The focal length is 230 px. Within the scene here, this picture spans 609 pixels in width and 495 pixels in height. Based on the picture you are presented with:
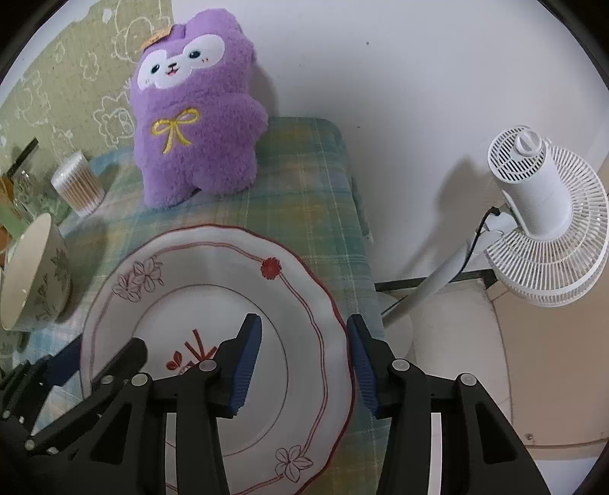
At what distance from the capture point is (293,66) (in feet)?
0.70

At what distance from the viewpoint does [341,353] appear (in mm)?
105

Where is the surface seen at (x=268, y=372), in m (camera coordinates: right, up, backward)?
(-0.020, -0.064, -0.123)

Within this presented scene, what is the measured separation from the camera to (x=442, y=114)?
264 mm

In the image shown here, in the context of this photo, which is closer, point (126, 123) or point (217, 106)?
point (217, 106)

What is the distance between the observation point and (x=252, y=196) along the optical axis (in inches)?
7.77

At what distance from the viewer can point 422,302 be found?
0.51m

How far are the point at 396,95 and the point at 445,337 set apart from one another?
90.1 cm

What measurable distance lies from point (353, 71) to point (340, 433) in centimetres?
34.9

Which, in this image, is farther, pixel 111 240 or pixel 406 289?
pixel 406 289

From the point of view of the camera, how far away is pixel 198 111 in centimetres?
14.5

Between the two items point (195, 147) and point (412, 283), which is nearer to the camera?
point (195, 147)

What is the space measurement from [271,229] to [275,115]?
19.9cm

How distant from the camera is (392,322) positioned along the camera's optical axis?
2.178ft

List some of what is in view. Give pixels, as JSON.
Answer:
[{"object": "white fan", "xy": [544, 216]}]

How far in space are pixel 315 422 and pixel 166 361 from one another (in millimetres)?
101

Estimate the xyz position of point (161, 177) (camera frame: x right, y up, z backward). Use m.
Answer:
(-0.122, 0.073, -0.168)

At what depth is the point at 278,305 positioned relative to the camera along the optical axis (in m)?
0.13
